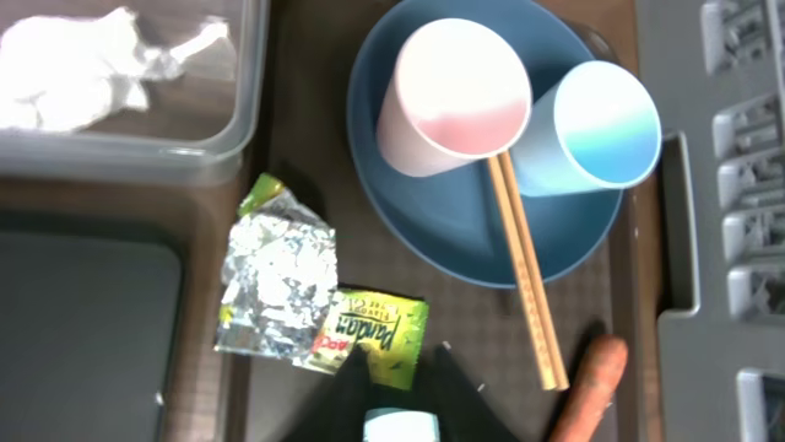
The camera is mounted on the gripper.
From the camera's view, which way should the foil wrapper be slid if it is meant to get closer to the carrot sideways: left or right?
Answer:
right
Using top-left origin pixel coordinates, which of the pink cup or the foil wrapper has the maximum vertical coordinate?
Answer:
the foil wrapper
After the wrist spins the camera 360 degrees about its viewing axis, where does the carrot appear, right or left?
Answer:
right
For someone standing opposite the camera and facing it, is the pink cup to their left or right of the foil wrapper?
Answer:
left
